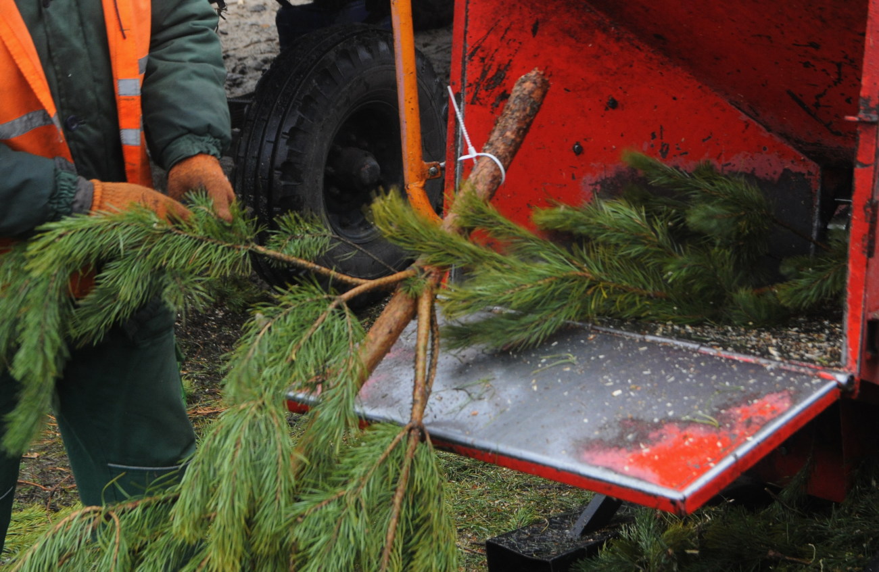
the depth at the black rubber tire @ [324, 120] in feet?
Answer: 12.2
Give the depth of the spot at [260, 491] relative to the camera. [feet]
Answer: 5.9
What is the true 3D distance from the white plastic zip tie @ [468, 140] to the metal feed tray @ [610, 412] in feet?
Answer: 2.4
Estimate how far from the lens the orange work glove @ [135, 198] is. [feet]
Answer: 7.0
